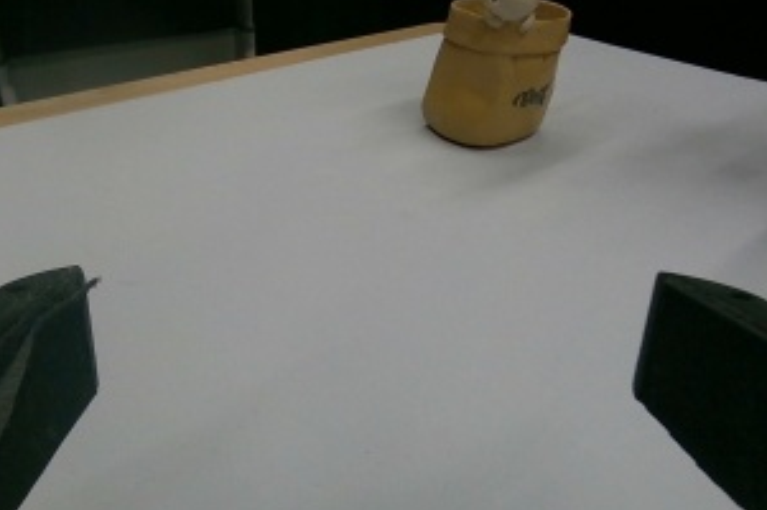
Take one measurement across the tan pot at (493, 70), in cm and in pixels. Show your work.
Real size ≈ 7.3 cm
Opposite edges: (438, 54), (551, 85)
Size in pixels = √((551 - 438)² + (85 - 54)²) = 117 px
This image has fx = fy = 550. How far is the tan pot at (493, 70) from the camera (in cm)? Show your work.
Distance = focal length · real size / size in pixels = 550 · 7.3 / 117 = 34.3 cm
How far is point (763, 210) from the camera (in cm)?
30.0
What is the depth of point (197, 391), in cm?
19.1
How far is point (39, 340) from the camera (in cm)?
7.1
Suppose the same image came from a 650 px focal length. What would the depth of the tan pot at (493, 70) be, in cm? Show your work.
Distance = focal length · real size / size in pixels = 650 · 7.3 / 117 = 40.6 cm
